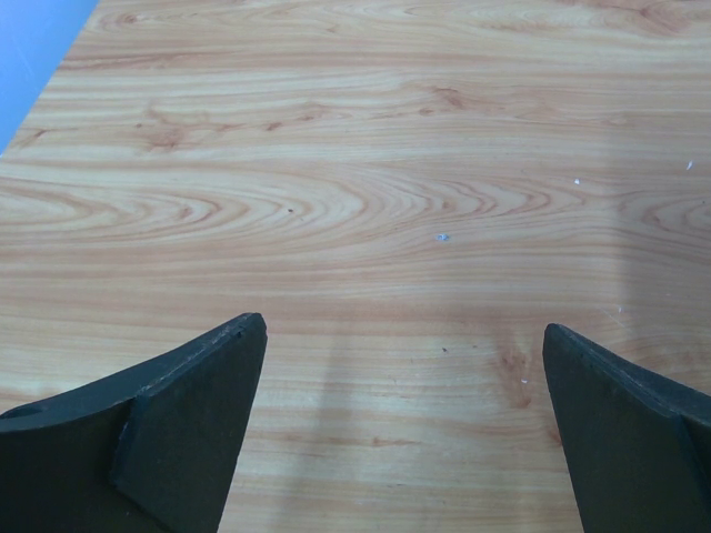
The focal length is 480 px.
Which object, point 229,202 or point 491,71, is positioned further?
point 491,71

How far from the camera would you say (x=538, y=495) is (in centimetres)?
18.1

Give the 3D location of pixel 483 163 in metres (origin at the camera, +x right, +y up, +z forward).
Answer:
(0.074, 0.059, 0.269)

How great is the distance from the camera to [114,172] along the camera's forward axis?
310 millimetres

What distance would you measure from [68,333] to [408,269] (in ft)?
0.574

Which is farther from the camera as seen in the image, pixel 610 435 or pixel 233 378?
pixel 233 378

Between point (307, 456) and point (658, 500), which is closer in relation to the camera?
point (658, 500)

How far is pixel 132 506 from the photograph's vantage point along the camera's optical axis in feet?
0.272

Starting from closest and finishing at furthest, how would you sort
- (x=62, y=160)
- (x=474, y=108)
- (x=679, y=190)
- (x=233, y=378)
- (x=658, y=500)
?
(x=658, y=500) < (x=233, y=378) < (x=679, y=190) < (x=474, y=108) < (x=62, y=160)

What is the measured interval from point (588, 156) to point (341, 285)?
15.7cm

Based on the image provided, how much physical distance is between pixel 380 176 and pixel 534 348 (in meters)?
0.129

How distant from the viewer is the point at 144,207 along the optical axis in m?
0.292

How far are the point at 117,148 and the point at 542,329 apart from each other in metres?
0.280

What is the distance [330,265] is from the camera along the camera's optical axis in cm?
25.1

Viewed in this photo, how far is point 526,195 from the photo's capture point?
0.253 metres

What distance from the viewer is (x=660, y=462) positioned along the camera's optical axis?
75mm

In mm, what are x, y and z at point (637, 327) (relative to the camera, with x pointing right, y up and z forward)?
(129, -28, 207)

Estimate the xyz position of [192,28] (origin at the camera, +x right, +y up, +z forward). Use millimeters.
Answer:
(-122, 180, 376)

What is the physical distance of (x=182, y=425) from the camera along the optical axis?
99mm

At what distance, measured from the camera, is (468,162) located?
27.1 centimetres

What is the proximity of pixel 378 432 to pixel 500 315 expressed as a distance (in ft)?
0.255

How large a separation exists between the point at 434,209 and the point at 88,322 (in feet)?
0.618

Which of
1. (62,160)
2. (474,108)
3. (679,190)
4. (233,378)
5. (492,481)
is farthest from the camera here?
(62,160)

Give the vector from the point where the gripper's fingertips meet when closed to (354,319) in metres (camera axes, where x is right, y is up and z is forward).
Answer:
(-0.015, -0.005, 0.085)

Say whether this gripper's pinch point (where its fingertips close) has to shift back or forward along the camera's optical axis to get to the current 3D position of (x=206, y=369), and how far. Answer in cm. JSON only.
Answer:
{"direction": "back", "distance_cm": 3.9}

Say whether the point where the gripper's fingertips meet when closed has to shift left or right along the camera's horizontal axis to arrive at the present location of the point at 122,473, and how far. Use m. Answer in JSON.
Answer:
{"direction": "left", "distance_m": 0.052}

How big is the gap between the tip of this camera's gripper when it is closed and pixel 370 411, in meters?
0.076
